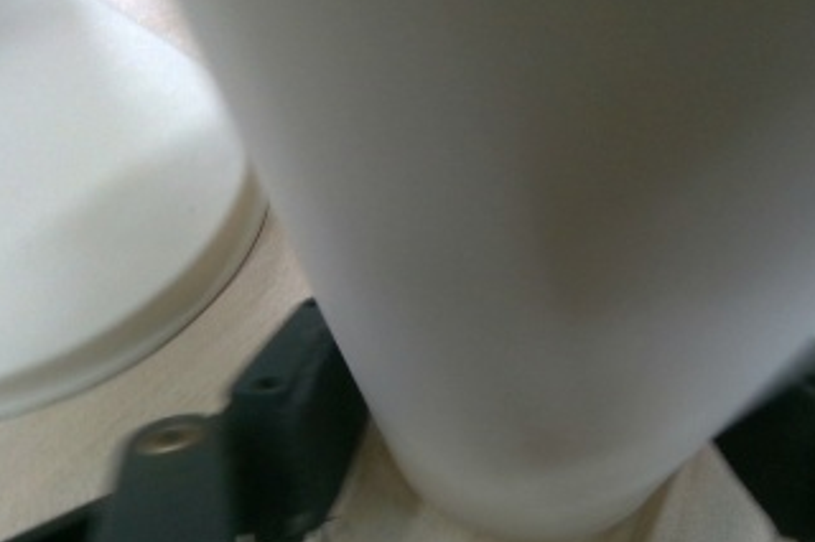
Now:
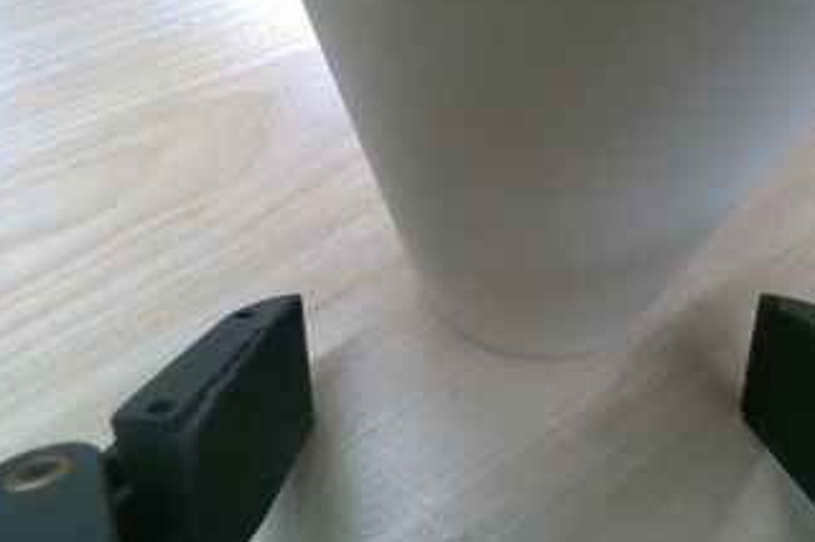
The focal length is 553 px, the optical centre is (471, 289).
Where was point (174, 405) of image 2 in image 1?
on the gripper
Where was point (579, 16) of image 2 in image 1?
moved
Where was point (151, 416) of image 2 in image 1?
on the gripper
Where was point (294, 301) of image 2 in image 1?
on the gripper
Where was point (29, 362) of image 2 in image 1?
out of view
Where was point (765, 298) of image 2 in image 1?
on the gripper
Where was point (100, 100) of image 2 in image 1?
out of view
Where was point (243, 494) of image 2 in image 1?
on the gripper
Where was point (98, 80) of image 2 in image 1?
out of view
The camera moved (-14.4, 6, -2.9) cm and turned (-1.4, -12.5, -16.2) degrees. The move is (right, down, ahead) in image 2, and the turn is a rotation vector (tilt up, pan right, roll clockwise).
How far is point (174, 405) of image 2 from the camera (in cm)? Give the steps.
Match in image 1: it moves with the camera, so can't triangulate
Depth by eye ≈ 5.9 cm
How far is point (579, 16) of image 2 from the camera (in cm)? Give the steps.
Match in image 1: it moved, so can't triangulate
Depth by eye ≈ 3.5 cm
